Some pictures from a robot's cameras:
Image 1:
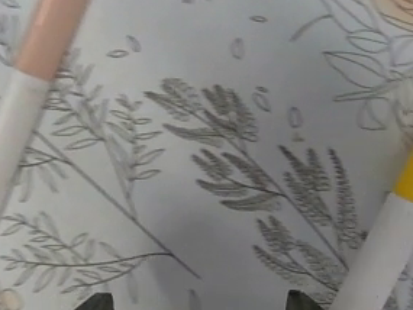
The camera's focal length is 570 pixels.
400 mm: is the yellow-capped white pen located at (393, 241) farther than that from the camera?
Nope
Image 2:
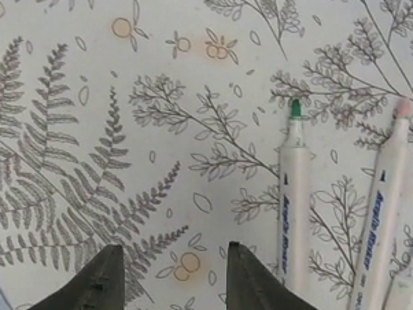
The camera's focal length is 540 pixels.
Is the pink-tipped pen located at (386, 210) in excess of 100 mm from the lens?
Yep
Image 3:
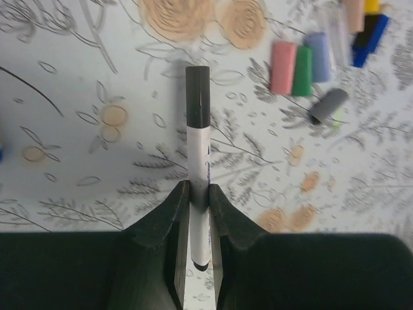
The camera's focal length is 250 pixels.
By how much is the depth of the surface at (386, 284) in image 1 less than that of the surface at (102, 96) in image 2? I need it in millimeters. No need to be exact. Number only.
76
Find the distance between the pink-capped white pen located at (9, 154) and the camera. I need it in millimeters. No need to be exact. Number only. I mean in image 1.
177
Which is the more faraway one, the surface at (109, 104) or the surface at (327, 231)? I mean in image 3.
surface at (327, 231)
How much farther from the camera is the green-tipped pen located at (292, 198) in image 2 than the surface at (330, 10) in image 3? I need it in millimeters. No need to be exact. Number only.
73
